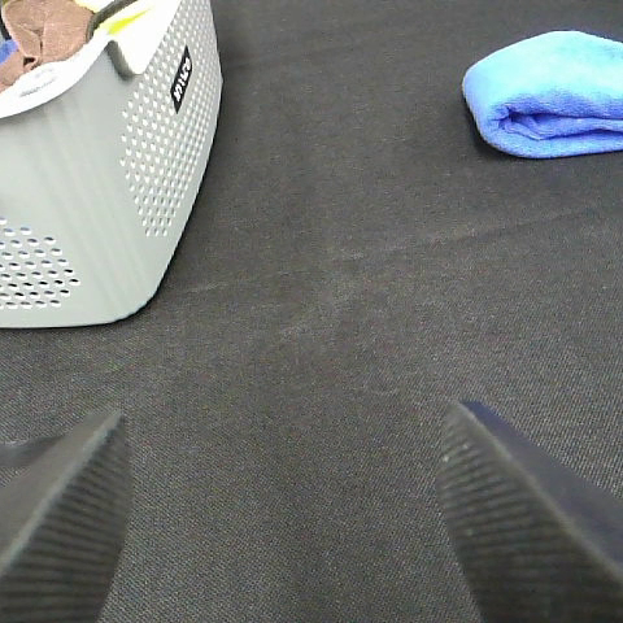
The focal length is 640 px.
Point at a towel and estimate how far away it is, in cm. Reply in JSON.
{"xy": [558, 94], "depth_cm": 47.8}
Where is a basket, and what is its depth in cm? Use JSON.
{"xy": [77, 171], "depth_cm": 34.3}
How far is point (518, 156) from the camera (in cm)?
52.4
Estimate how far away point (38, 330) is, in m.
0.458
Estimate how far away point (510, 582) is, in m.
0.091
